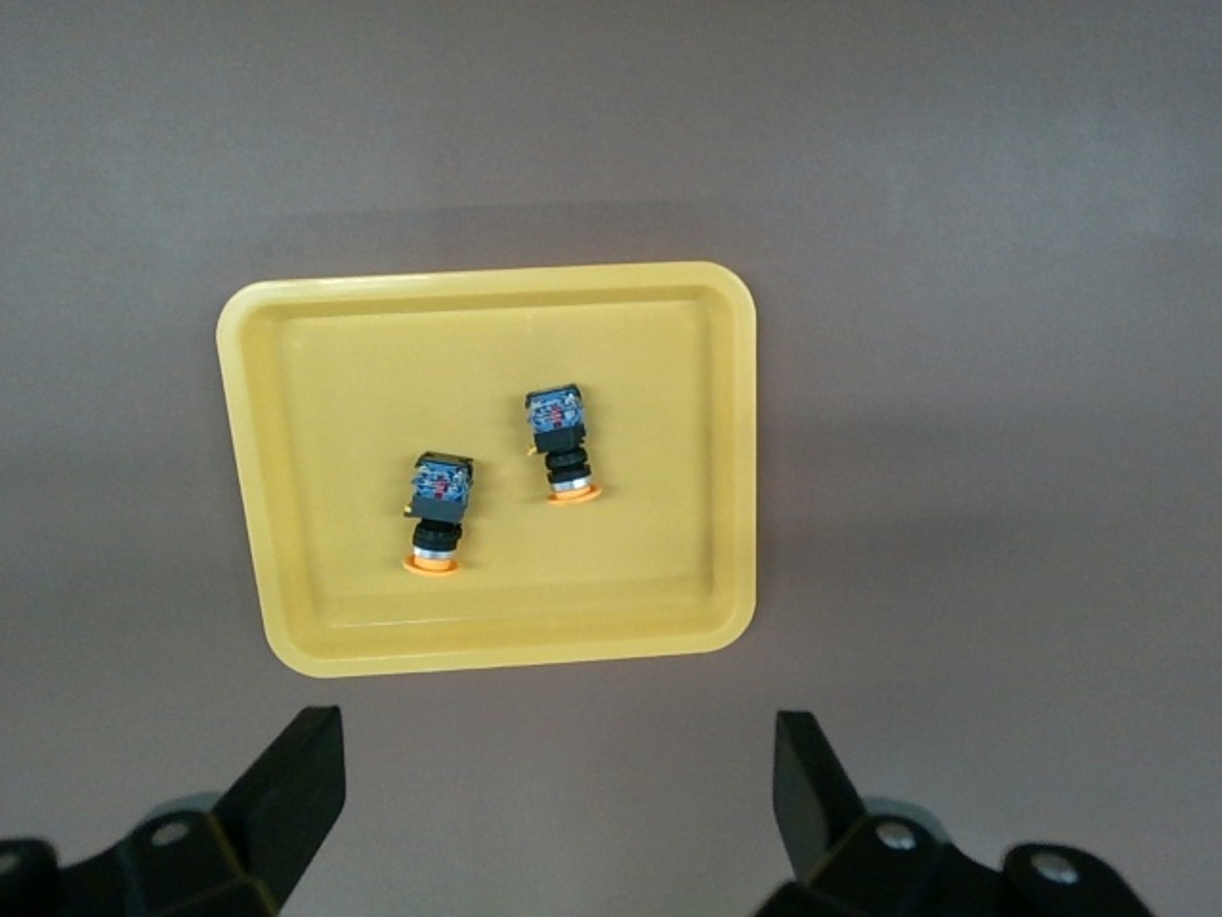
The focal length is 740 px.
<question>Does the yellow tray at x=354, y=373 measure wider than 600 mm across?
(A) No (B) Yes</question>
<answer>A</answer>
